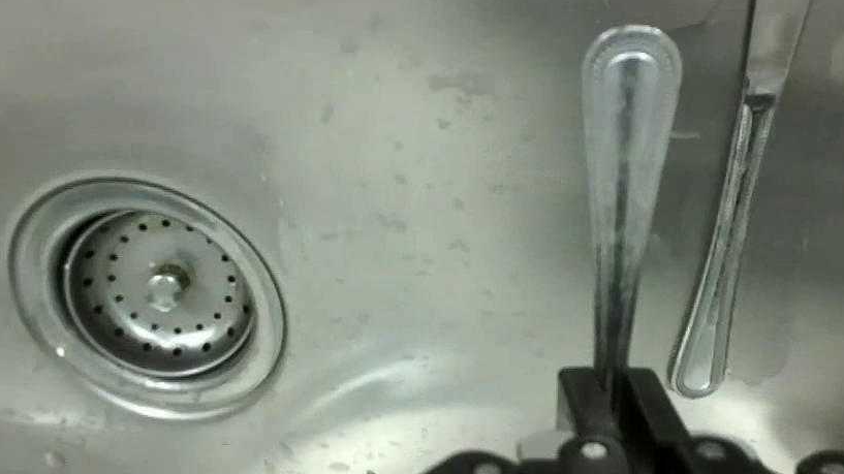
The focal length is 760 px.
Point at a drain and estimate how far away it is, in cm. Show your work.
Pixel: (143, 283)
Opposite edges: (36, 200), (257, 387)
Size in the image = sqrt((257 - 36)^2 + (387 - 200)^2) = 289 px
Actual size ≈ 11.4 cm
Depth = focal length * actual size / size in the image = 760 * 11.4 / 289 = 30.0 cm
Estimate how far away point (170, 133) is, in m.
0.274
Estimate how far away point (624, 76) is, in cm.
14.2
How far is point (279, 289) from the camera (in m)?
0.309
